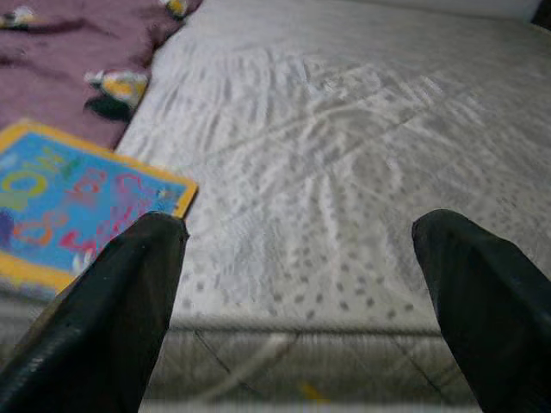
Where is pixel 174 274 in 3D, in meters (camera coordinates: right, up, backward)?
(-0.027, -0.019, -0.093)

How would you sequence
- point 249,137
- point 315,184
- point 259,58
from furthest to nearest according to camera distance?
point 259,58 > point 249,137 > point 315,184

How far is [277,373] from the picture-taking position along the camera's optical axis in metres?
0.256

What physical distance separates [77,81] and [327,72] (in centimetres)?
42.6

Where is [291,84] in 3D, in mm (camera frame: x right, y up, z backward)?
(28, 205, -606)

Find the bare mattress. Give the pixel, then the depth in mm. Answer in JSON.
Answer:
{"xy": [343, 146], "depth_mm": 465}

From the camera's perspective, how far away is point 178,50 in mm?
672

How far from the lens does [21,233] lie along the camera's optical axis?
0.261m

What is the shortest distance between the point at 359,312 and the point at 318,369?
0.052 meters

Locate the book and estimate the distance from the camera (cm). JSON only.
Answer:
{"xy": [77, 202], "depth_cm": 30.0}

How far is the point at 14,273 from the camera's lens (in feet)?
0.781

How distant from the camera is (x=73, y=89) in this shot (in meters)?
0.445

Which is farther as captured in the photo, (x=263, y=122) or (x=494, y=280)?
(x=263, y=122)

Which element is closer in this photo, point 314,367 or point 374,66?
point 314,367

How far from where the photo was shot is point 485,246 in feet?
0.238

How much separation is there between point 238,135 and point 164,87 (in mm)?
173

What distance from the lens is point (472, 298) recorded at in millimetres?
75

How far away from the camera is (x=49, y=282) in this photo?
9.53 inches

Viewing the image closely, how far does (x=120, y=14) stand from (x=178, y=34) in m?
0.116
